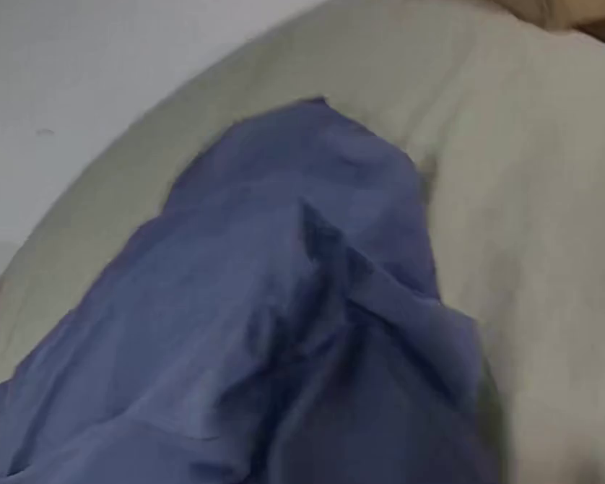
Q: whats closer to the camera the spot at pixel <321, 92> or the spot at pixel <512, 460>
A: the spot at pixel <512, 460>
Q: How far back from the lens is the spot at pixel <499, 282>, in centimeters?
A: approximately 16.8 cm
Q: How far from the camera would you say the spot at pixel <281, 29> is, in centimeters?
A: approximately 78.5 cm
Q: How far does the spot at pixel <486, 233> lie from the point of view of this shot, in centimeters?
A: approximately 19.1 cm
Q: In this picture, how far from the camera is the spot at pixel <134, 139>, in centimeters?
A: approximately 80.5 cm
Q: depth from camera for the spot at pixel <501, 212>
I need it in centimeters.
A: approximately 19.5 cm
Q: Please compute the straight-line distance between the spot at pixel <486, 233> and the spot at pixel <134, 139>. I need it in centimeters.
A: approximately 78.0 cm
